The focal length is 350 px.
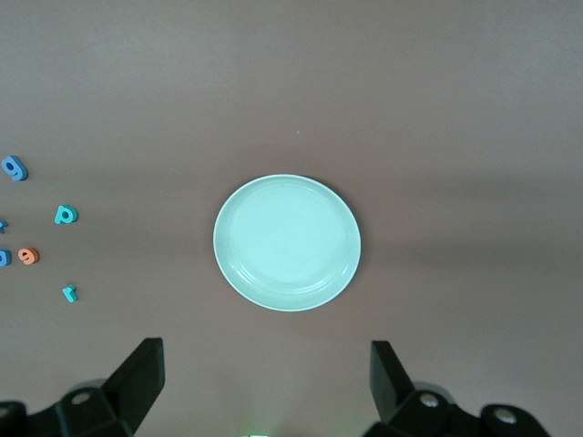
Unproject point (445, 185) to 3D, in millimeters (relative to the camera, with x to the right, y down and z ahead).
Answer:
(194, -44, 448)

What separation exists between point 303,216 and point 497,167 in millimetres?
251

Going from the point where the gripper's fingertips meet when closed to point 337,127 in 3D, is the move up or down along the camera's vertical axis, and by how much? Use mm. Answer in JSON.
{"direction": "up", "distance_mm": 175}

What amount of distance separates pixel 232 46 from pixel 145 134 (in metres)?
0.163

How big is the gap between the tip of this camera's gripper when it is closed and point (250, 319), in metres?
0.395

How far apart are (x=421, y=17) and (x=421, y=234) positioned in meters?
0.261

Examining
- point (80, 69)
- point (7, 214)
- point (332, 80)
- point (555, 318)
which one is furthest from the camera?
point (7, 214)

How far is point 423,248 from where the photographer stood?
47.8cm

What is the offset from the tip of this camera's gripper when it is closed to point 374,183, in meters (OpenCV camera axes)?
(0.116, -0.107, 0.293)

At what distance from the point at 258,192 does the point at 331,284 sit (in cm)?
16.2

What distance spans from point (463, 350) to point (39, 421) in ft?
1.797

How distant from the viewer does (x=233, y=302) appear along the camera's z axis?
0.537 m

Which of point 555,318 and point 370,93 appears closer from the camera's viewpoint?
point 370,93

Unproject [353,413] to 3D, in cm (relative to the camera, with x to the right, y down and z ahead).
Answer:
(10.0, 32.3, 58.2)

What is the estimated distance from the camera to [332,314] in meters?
0.525

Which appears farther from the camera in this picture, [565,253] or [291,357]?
[291,357]

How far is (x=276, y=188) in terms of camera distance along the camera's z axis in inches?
18.33

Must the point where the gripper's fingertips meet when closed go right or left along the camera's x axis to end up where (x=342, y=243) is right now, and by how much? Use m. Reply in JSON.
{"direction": "right", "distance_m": 0.076}

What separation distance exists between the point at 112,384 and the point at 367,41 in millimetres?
416

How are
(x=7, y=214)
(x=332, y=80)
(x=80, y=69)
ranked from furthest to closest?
(x=7, y=214) > (x=80, y=69) > (x=332, y=80)

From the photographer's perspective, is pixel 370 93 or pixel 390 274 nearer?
pixel 370 93

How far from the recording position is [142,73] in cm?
44.3

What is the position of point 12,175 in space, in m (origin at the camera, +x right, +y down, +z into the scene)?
(-0.402, -0.064, 0.499)

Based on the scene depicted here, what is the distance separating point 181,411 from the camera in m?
0.622

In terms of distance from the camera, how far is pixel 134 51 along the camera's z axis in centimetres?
43.6

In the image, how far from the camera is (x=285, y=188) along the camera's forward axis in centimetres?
46.5

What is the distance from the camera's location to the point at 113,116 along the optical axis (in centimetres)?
46.4
